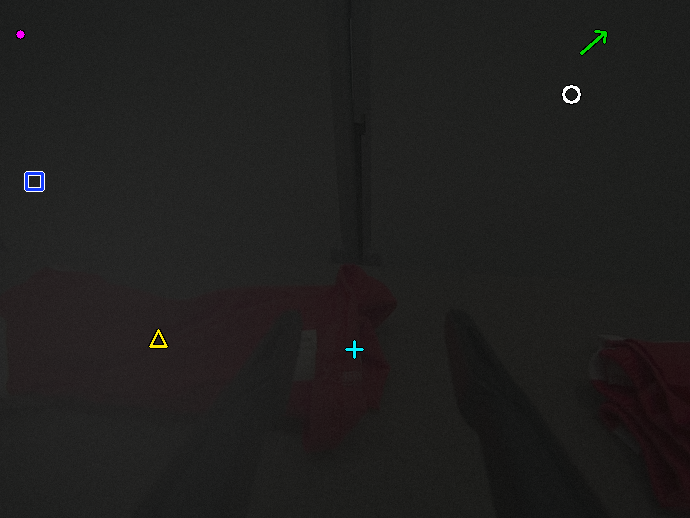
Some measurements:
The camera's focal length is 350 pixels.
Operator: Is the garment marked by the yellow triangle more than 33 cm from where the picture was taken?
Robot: no
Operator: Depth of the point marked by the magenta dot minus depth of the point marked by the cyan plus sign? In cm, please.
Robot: approx. 51.5 cm
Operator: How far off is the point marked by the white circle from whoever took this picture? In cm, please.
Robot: approx. 56.1 cm
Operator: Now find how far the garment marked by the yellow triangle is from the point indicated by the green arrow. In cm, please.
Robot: approx. 70.1 cm
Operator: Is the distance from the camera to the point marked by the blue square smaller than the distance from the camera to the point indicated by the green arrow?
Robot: no
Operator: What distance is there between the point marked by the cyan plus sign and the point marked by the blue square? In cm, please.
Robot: approx. 104.3 cm
